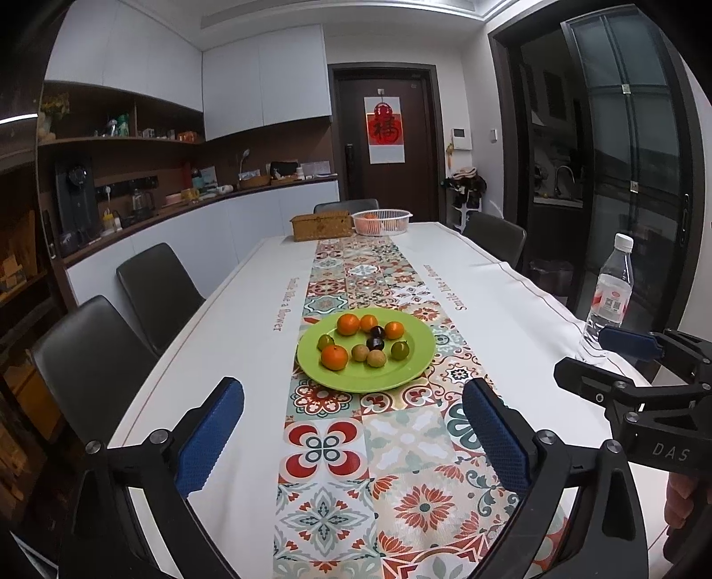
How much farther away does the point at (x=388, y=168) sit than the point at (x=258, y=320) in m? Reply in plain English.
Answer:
About 1.743 metres.
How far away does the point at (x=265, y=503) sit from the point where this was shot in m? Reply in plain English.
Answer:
It's about 0.219 metres away.
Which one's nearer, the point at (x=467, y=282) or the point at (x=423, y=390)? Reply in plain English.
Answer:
The point at (x=423, y=390), it seems.
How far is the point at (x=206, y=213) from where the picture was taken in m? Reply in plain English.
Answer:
The depth is 1.542 metres.
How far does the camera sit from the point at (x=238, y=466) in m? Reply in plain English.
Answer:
The depth is 0.261 metres.
